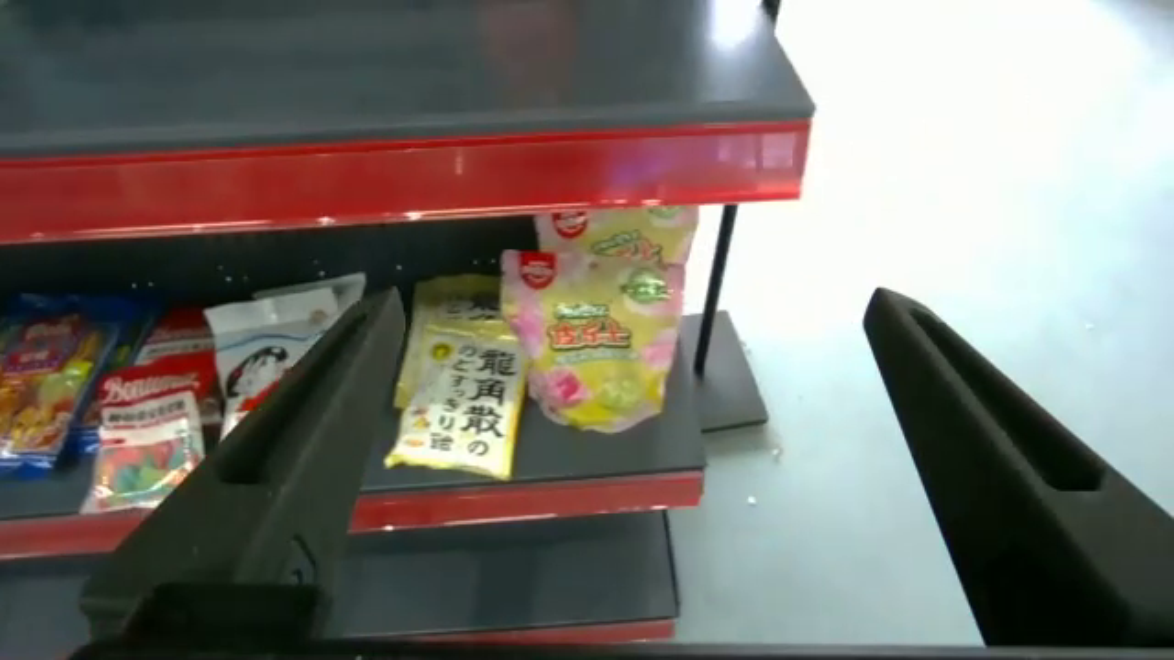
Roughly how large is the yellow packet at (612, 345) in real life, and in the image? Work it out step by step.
Real size ≈ 15.1 cm
Opposite edges: (518, 334), (671, 352)
Apparent size = √((671 − 518)² + (352 − 334)²) = 154 px
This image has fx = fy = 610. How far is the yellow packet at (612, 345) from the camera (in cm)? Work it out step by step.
Depth = focal length × real size ÷ apparent size = 610 × 15.1 ÷ 154 = 59.8 cm
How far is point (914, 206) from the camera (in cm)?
154.1
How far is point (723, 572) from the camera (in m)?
1.057
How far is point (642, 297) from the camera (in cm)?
55.5
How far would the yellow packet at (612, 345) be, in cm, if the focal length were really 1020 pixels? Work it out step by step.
Depth = focal length × real size ÷ apparent size = 1020 × 15.1 ÷ 154 = 100.0 cm
